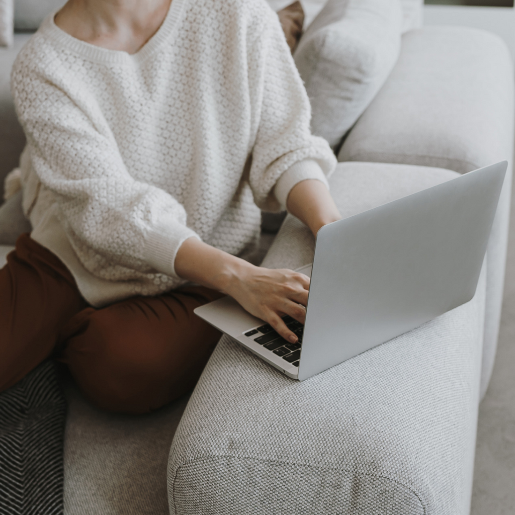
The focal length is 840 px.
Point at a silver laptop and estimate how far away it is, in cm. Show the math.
Position in the image: (380, 274)
Edges: (254, 351), (506, 166)
Apparent size = sqrt((506 - 254)**2 + (351 - 166)**2) = 313 px
Real size ~ 33.0 cm
Depth = focal length * real size / apparent size = 840 * 33.0 / 313 = 88.6 cm
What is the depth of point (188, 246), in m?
1.08
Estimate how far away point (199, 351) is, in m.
1.13
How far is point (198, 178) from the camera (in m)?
1.22
